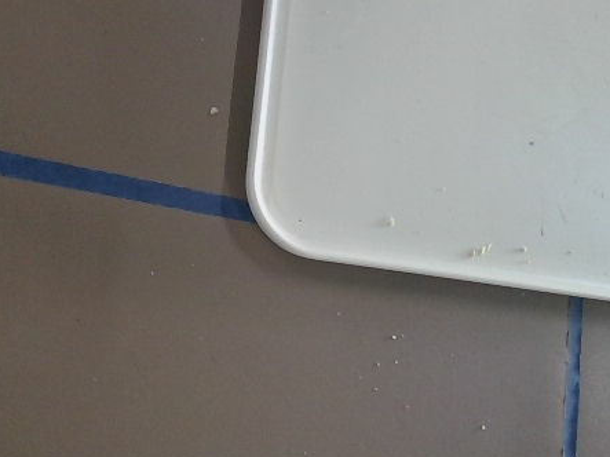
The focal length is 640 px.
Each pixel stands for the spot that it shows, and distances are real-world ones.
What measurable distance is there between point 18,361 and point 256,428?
10.3 centimetres

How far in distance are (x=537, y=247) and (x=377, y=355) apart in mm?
112

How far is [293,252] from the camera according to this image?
0.287 metres

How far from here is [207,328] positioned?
10.76 inches

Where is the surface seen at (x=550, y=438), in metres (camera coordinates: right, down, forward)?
(0.127, 0.109, 0.340)

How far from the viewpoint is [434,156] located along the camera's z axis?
13.00 inches

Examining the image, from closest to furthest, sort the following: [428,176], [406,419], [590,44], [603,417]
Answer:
[406,419], [428,176], [603,417], [590,44]

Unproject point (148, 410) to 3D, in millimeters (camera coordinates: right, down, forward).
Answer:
(-65, 75, 259)

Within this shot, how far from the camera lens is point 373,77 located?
0.321 meters

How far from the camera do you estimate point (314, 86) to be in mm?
308

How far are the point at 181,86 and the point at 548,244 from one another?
0.211 m

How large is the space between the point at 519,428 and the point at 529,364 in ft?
0.109

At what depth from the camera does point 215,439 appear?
26.9 cm

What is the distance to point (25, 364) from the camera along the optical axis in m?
0.242

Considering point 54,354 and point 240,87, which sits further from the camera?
point 240,87

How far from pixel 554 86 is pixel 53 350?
0.972ft

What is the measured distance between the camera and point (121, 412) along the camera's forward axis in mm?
254

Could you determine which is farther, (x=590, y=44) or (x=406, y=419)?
(x=590, y=44)

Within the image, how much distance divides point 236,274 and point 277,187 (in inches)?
1.74

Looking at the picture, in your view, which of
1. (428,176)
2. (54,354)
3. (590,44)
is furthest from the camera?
(590,44)

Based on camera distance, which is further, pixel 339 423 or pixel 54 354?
pixel 339 423

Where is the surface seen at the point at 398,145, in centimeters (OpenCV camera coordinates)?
(4.6, -4.1, 32.3)

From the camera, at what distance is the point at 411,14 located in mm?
336
